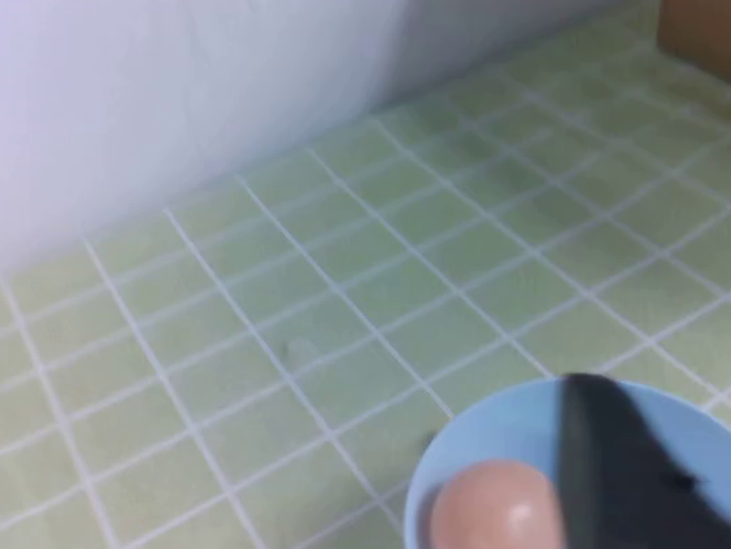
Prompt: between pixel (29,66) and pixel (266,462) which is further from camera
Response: pixel (29,66)

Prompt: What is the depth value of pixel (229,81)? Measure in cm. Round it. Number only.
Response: 50

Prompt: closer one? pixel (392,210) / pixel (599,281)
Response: pixel (599,281)

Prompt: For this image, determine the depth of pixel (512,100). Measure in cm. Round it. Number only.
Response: 58

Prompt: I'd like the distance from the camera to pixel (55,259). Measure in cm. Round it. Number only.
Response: 50

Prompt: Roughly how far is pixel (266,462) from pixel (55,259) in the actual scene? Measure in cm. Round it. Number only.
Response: 22

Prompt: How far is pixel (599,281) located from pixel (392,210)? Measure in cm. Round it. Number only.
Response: 13

